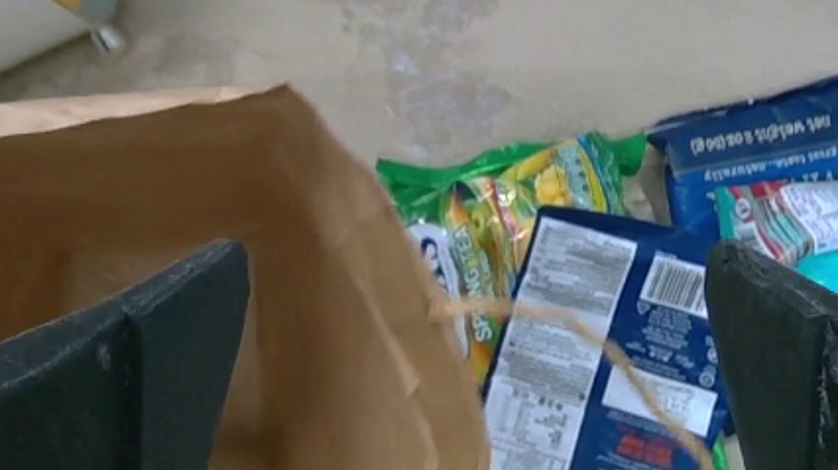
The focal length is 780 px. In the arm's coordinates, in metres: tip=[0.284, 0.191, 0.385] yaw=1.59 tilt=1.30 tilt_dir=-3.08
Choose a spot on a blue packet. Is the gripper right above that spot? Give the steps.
Blue packet: at (575, 435)
Going straight down, the gripper lands at: (567, 421)
Offset right in the image ≈ 0.004 m
Offset up in the image ≈ -0.008 m
Image right, in the arm's axes = (cos(yaw), sin(yaw)) = (cos(1.59), sin(1.59)) = (-0.019, 1.000)
Image up, in the arm's axes = (-sin(yaw), cos(yaw)) = (-1.000, -0.019)
Move = offset right × image right + offset up × image up = 0.004 × (-0.019, 1.000) + (-0.008) × (-1.000, -0.019) = (0.008, 0.004) m
Goal = tip + move = (0.284, 0.191) + (0.008, 0.004) = (0.292, 0.195) m
Length of the move = √(0.008² + 0.004²) = 0.009 m
Lined up (within 0.02 m)? 0.009 < 0.02, so yes
